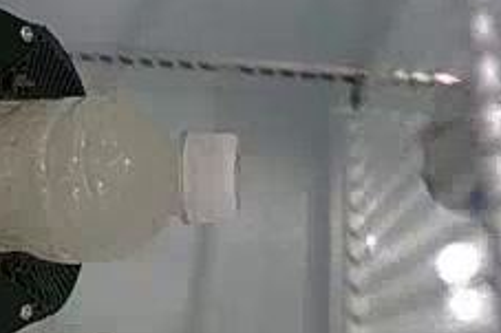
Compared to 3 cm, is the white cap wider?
Nope.
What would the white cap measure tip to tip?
2.9 cm.
